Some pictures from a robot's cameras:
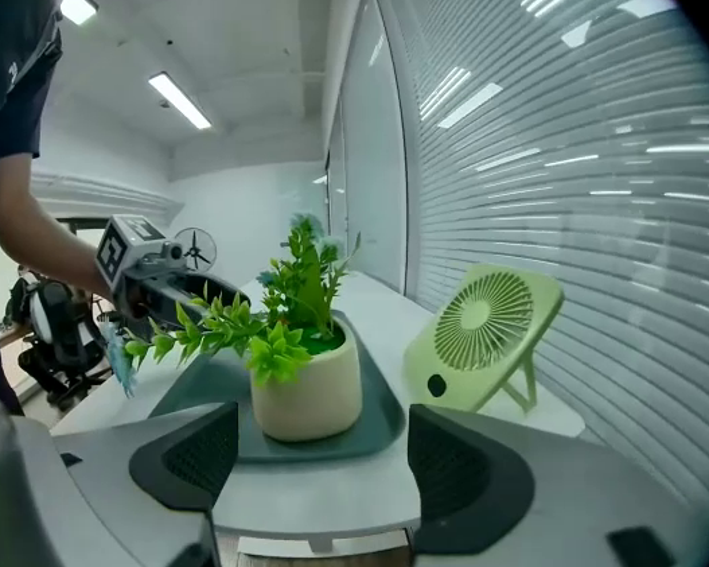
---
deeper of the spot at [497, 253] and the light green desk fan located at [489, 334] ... the spot at [497, 253]
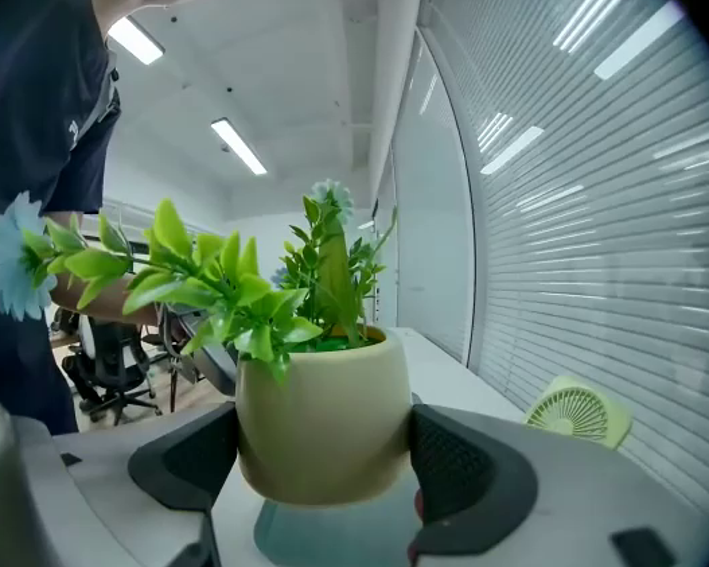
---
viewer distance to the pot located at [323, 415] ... 55 mm
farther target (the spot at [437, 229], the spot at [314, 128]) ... the spot at [314, 128]
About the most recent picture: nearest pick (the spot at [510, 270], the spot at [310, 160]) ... the spot at [510, 270]
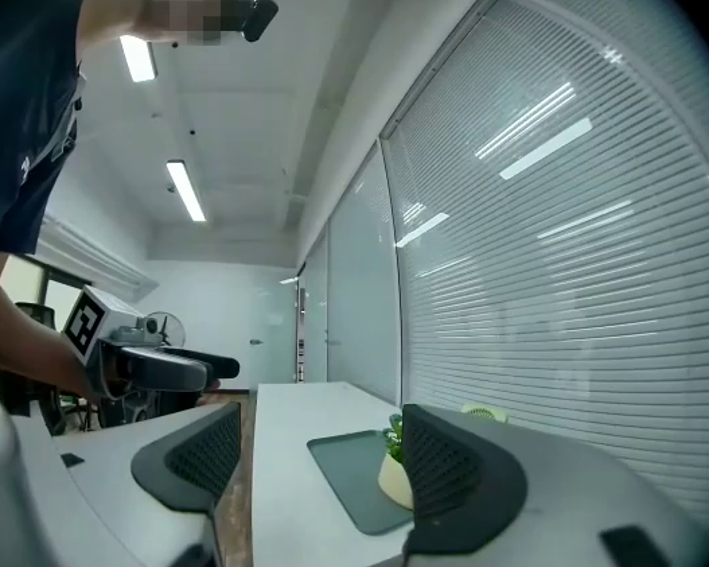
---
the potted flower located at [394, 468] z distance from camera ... 258 mm
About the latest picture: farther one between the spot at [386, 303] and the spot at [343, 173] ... the spot at [343, 173]
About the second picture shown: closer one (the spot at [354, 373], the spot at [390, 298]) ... the spot at [354, 373]
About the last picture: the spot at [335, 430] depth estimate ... 543 mm
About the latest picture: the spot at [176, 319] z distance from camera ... 2526 mm
